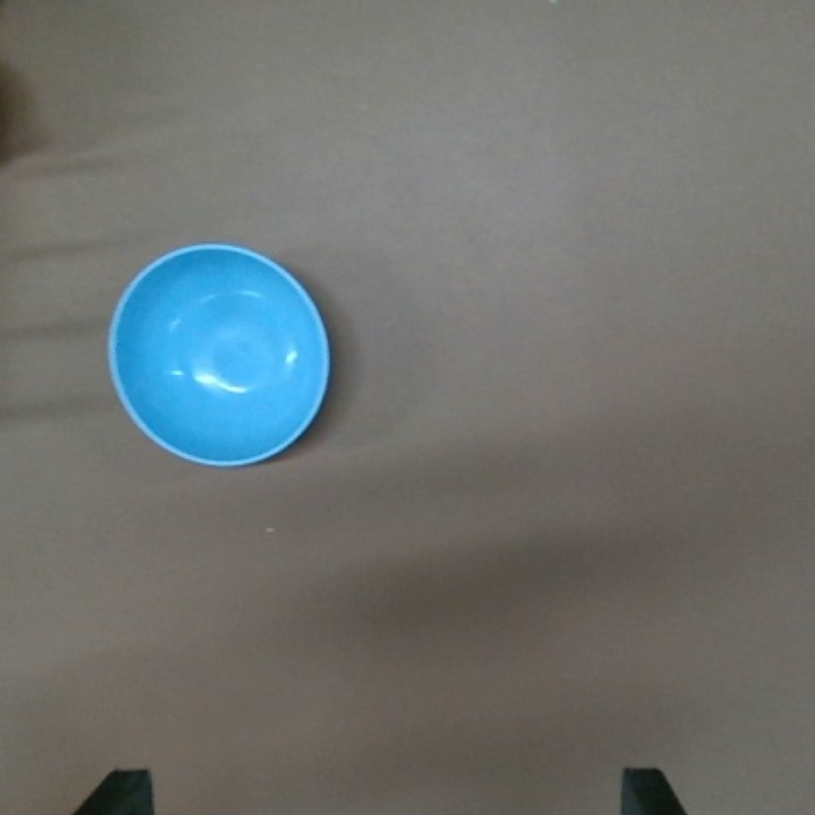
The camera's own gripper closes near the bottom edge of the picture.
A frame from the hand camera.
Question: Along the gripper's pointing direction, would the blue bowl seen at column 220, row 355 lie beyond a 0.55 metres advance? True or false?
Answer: False.

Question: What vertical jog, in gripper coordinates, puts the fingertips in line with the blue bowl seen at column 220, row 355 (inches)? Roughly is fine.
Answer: up by 5

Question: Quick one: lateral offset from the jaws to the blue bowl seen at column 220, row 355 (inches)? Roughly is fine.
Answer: left by 5

